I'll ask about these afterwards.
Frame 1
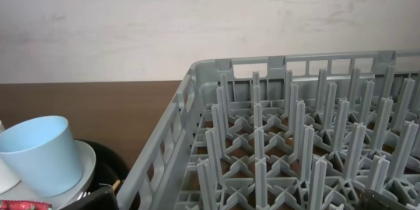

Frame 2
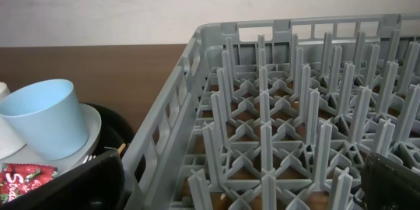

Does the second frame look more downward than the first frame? yes
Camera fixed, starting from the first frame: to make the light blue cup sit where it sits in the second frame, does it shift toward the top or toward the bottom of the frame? toward the top
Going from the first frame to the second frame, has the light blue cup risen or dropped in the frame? risen
